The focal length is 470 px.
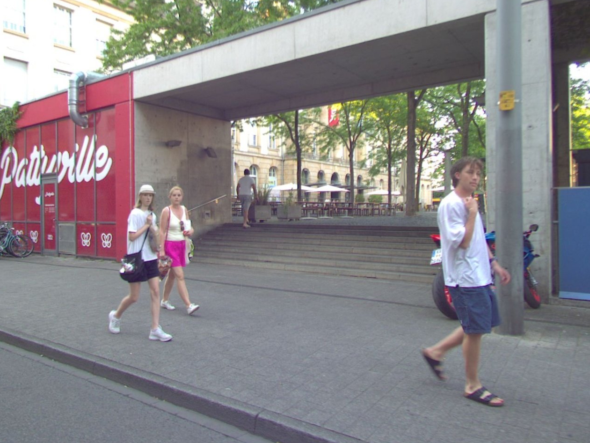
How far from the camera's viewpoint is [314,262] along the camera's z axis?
10.3 metres

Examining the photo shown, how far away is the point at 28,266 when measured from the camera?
462 inches

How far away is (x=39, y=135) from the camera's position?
47.5 ft

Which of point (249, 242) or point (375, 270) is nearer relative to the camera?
point (375, 270)

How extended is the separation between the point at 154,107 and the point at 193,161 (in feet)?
6.53

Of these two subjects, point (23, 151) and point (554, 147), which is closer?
point (554, 147)

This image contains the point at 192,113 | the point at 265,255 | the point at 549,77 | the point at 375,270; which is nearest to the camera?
the point at 549,77

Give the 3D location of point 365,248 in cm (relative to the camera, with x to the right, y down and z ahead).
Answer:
(154, 58, 1066)

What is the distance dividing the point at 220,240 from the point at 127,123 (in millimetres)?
4078

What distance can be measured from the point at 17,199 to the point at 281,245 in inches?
398

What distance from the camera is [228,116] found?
14.7 metres

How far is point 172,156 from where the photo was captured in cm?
1289

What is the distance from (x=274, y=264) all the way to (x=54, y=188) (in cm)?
827

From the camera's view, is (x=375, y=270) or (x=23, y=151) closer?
(x=375, y=270)

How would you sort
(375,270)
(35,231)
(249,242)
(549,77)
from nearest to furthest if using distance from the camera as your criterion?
(549,77), (375,270), (249,242), (35,231)

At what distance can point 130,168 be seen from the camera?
11.7 meters

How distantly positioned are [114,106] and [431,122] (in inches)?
1086

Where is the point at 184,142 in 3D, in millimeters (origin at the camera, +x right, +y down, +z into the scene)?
(-3244, -2233, 13295)

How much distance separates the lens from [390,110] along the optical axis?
3220 cm

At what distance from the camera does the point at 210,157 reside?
1379cm

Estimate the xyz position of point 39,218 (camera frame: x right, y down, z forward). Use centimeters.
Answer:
(-846, -8, 1457)

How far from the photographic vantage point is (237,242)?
1250 centimetres

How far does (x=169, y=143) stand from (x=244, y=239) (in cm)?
332
